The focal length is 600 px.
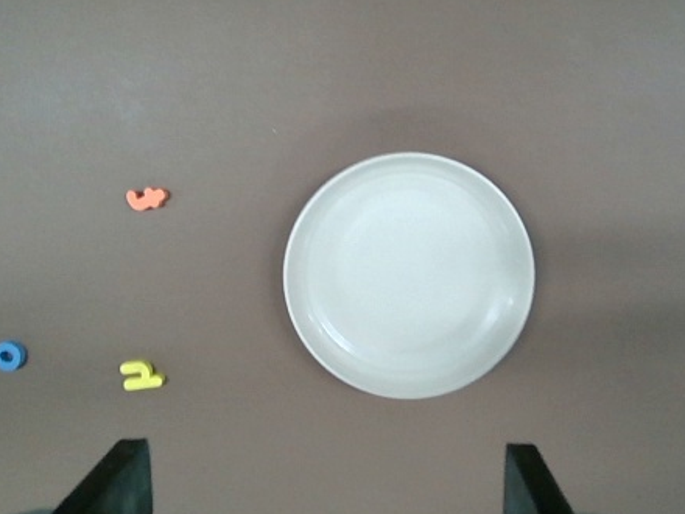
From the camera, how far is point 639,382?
0.505m

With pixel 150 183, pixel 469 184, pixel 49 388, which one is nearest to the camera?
pixel 469 184

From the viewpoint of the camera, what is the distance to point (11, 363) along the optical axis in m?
0.529

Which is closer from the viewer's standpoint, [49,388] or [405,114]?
[405,114]

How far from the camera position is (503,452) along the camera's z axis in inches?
20.65

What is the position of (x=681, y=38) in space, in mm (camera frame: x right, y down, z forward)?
(268, -173, 455)

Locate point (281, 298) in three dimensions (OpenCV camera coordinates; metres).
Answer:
(-0.051, 0.034, 0.513)

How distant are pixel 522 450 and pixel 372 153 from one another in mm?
369

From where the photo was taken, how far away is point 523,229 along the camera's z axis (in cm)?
46.4

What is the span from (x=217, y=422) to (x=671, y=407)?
1.294ft

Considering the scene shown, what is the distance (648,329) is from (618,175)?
134mm

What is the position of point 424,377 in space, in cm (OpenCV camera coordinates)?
(6.9, 10.1, 50.4)

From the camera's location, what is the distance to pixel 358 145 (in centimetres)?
48.6

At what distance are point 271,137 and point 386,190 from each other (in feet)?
0.337

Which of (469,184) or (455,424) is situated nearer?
(469,184)

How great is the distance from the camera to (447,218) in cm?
48.7

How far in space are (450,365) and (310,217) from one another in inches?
6.67

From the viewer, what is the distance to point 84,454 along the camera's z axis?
1.802 ft

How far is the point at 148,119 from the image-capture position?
0.493 meters

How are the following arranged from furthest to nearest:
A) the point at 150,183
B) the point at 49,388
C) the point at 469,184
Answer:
1. the point at 49,388
2. the point at 150,183
3. the point at 469,184

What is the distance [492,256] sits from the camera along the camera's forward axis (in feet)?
1.598

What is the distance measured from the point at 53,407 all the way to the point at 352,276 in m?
0.289

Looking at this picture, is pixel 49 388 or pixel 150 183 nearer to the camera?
pixel 150 183
